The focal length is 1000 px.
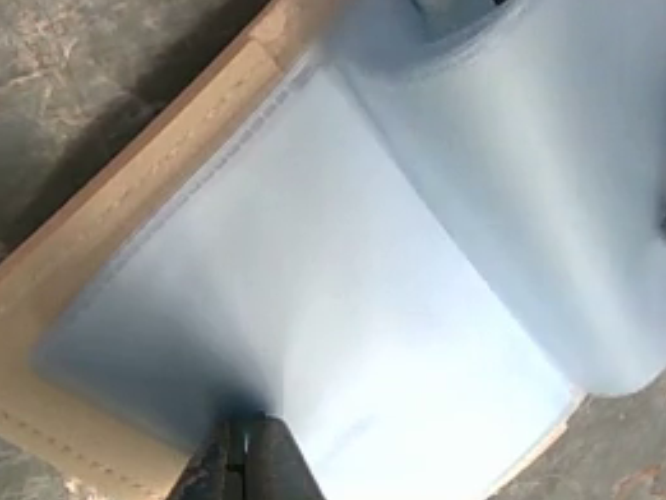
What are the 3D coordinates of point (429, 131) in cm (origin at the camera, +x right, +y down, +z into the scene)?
(1.3, -1.5, 13.4)

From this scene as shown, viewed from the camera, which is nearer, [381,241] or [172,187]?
[172,187]

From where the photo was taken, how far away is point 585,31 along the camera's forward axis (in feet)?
0.445

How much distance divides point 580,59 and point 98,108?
64mm

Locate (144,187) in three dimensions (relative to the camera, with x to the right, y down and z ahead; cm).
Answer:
(-2.3, -0.7, 12.0)

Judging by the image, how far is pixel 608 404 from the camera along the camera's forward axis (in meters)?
0.206

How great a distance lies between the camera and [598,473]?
21.8cm

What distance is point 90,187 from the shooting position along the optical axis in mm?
118

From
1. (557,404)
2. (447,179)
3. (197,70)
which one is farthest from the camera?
(557,404)

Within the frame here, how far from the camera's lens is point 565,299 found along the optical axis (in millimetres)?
160

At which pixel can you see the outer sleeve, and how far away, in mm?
(294,338), 143 mm

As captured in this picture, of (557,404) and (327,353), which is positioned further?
(557,404)

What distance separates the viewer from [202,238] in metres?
0.127

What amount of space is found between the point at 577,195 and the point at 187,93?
0.197 ft

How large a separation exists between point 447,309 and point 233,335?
0.038 metres

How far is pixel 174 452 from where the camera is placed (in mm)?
143

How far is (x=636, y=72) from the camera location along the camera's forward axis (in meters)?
0.145

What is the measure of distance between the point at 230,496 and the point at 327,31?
5.7cm
